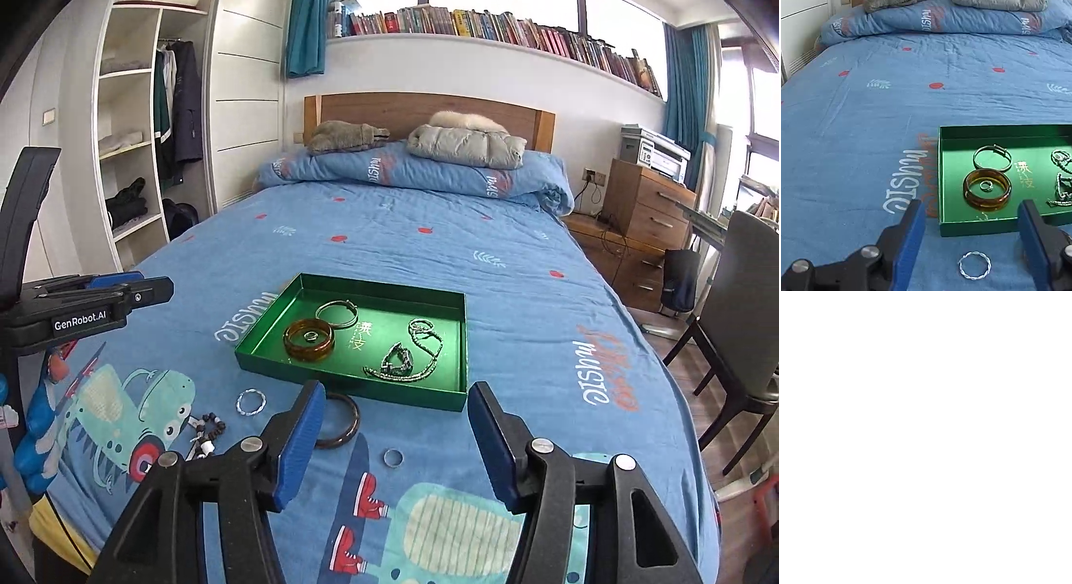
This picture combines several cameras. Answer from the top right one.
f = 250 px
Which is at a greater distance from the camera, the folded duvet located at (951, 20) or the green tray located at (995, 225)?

folded duvet

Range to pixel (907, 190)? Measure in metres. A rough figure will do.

0.39

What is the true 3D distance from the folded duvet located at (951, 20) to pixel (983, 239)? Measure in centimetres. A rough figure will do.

118

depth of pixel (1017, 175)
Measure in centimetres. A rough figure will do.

39

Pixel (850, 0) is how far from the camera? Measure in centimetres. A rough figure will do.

163

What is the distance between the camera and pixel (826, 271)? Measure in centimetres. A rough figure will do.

8

